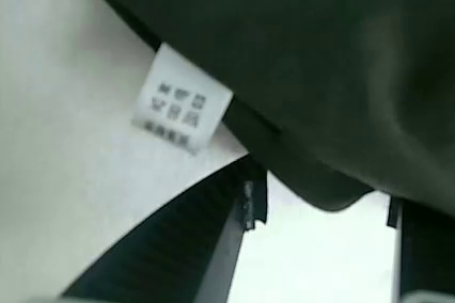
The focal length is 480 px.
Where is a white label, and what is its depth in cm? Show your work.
Location: (183, 101)
Edge pixels: (145, 82), (220, 120)
Apparent span = sqrt((220 - 145)^2 + (120 - 82)^2) = 84 px
Physical span ≈ 2.1 cm
Depth = focal length * physical span / apparent span = 480 * 2.1 / 84 = 12.0 cm
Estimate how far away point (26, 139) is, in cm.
12.6
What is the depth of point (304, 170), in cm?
13.1
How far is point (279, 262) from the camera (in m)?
0.141
